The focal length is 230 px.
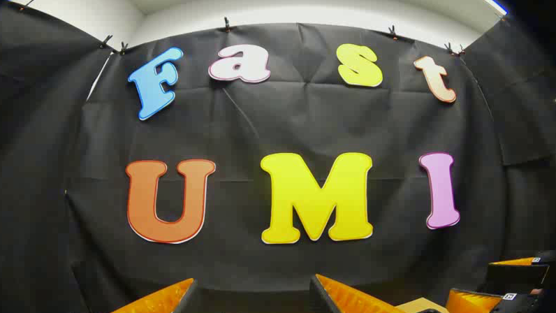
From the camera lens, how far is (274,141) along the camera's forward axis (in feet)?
1.992

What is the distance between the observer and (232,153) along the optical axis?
591 millimetres

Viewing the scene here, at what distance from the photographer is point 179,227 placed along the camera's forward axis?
20.71 inches

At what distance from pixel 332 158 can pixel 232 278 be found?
1.521 feet

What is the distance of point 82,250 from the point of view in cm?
45.4

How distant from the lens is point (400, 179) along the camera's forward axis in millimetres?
599

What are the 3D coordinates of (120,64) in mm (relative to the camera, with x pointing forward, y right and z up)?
(670, -625, 465)

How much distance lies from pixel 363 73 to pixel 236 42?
485 millimetres

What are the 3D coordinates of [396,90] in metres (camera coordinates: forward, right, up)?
(0.713, 0.442, 0.293)

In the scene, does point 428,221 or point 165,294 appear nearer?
point 165,294

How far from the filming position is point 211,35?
746mm

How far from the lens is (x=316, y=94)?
2.171 ft

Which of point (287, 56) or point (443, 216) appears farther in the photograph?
point (287, 56)

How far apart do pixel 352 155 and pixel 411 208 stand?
0.872 ft

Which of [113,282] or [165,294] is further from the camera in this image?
[113,282]

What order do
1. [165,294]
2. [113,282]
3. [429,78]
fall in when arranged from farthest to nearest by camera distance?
[429,78] > [113,282] > [165,294]

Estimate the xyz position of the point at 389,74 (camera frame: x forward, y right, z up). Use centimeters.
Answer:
(73.1, 43.3, 37.4)

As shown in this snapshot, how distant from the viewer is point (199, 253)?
509 mm

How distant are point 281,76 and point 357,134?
0.314 m

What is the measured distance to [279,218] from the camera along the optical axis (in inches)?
21.50

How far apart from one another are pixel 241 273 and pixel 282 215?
0.213 metres

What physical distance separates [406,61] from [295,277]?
3.273ft

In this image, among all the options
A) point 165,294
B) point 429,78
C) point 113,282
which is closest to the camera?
point 165,294
